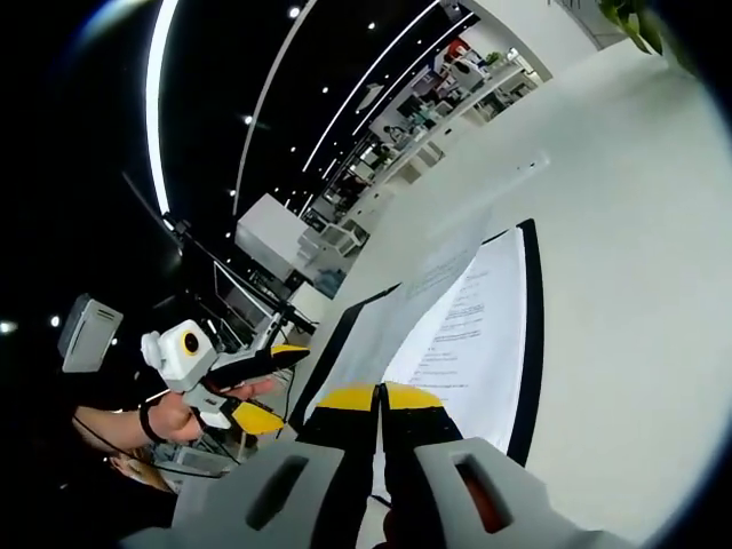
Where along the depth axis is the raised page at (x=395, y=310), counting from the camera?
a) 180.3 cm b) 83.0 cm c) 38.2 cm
c
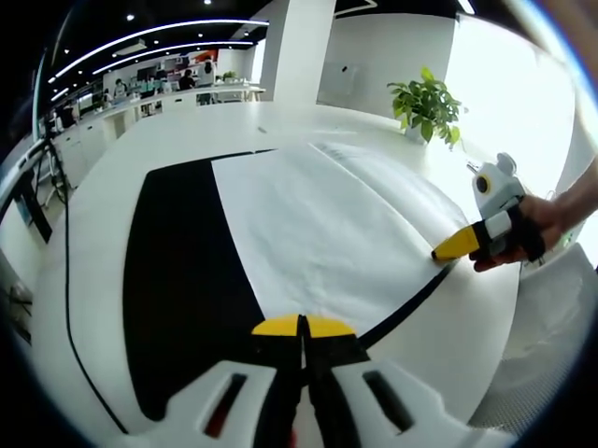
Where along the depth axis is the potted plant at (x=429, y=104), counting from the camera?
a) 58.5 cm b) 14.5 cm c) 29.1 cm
a
